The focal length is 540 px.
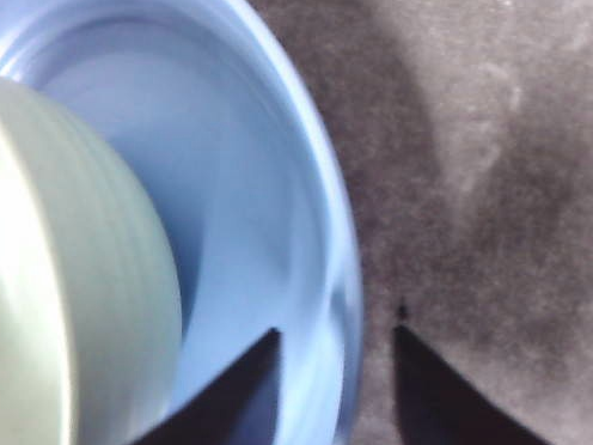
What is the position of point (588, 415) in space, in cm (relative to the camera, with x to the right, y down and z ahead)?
(6.1, 4.0, 11.0)

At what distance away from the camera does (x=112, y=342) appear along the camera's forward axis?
0.352ft

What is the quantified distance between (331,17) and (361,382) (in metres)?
0.09

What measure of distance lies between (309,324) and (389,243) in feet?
0.10

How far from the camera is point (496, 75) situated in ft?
0.37

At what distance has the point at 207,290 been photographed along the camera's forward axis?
0.525 feet

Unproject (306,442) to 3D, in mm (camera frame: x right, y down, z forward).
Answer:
(3, 56, 139)

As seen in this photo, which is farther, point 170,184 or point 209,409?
point 170,184

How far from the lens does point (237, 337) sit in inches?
6.10

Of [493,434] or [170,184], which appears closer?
[493,434]

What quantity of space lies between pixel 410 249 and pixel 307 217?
0.03 m

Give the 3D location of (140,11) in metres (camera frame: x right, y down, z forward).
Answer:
(-0.044, -0.060, 0.157)

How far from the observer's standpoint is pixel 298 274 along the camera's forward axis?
0.456 ft

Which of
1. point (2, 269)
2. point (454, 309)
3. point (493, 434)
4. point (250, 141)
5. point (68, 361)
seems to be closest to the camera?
point (493, 434)

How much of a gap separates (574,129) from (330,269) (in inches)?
2.43

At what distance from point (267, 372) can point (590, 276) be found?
0.07 metres

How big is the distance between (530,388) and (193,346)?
95 millimetres

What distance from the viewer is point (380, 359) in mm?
134

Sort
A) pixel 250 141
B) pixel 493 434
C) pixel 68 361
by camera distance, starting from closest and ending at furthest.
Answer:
pixel 493 434 < pixel 68 361 < pixel 250 141

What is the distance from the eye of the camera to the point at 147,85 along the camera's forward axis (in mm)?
165

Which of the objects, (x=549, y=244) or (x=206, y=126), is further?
(x=206, y=126)

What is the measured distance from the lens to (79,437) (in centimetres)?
9.9

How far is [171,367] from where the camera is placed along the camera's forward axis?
133mm
